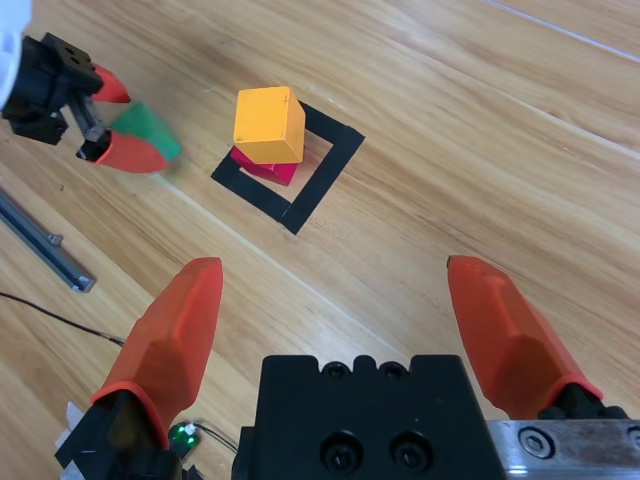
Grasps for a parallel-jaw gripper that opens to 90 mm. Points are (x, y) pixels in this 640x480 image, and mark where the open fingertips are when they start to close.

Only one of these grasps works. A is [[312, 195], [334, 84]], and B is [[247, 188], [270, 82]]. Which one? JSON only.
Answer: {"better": "B", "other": "slips"}

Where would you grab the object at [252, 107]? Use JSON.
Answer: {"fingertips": [[272, 191], [278, 81]]}

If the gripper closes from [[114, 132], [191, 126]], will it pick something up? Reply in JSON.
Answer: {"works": true}

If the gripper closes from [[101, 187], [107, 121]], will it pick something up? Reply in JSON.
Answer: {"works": true}

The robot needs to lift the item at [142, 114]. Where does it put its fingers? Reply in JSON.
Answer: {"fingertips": [[110, 120], [128, 174]]}

